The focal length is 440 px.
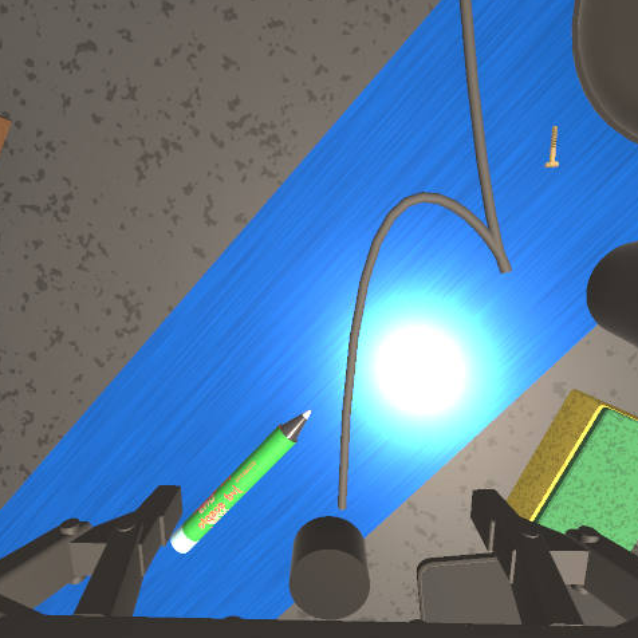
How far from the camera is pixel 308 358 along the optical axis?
0.956 feet

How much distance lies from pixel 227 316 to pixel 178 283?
0.038m

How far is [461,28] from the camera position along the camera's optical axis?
10.19 inches

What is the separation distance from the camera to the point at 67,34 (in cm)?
26.3

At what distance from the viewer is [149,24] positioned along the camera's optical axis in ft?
0.859

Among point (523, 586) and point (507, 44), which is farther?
point (507, 44)

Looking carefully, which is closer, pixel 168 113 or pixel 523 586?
pixel 523 586

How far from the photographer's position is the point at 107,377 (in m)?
0.297

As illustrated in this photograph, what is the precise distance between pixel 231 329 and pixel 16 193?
159 millimetres

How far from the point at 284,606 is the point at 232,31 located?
0.390 m

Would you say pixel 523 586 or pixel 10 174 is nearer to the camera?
pixel 523 586

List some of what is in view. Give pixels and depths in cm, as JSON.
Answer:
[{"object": "bolt", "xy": [552, 149], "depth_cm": 26.3}, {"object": "bowl", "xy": [637, 48], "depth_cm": 25.5}, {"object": "marker", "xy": [239, 483], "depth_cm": 28.9}, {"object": "sponge", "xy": [599, 471], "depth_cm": 25.8}, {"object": "cylinder", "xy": [329, 568], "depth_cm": 27.7}]

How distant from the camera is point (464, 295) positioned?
0.283 meters

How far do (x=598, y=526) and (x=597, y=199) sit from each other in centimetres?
19.9

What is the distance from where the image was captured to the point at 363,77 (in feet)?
0.866

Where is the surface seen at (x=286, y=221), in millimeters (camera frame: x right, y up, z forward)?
(-21, 61, 278)

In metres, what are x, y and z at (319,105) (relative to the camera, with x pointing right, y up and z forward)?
(0.000, 0.128, 0.267)

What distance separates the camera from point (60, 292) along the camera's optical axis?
11.34 inches
